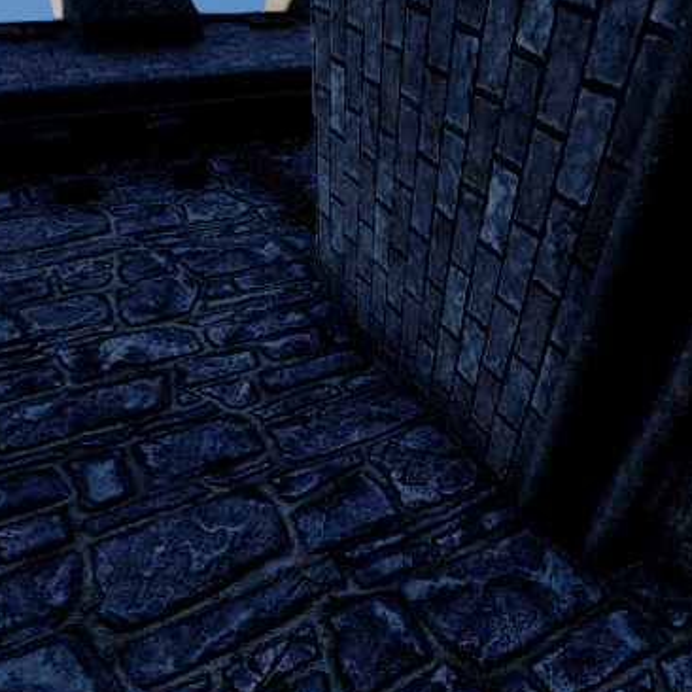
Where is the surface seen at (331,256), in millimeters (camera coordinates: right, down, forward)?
(-79, -589, 4421)

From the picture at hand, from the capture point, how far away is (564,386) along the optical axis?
2.47 m

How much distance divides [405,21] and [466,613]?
271 cm

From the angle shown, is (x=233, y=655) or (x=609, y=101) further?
(x=233, y=655)

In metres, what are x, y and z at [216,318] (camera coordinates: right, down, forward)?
(-0.90, -0.15, 4.49)

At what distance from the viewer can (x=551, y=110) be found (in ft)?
7.58

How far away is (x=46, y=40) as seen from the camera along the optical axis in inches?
316

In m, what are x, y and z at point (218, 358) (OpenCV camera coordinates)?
(-0.83, 0.11, 4.13)

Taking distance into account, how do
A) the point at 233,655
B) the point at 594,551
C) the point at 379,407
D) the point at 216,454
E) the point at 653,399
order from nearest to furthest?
the point at 653,399 → the point at 233,655 → the point at 594,551 → the point at 216,454 → the point at 379,407

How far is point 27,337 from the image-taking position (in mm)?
4268

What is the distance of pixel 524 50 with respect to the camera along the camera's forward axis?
2.37 m

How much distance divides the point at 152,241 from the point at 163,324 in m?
1.20

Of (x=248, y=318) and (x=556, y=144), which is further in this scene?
(x=248, y=318)

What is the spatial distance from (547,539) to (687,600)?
721 mm

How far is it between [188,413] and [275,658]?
65.6 inches

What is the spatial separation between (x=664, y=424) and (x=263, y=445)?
2.14 metres

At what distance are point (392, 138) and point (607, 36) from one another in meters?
1.43

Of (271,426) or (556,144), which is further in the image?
(271,426)

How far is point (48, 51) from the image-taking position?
7665mm

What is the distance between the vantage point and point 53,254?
202 inches

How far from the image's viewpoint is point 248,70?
23.9 feet

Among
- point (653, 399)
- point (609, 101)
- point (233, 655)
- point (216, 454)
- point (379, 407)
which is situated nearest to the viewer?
point (609, 101)

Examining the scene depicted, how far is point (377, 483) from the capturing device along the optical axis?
3.26m
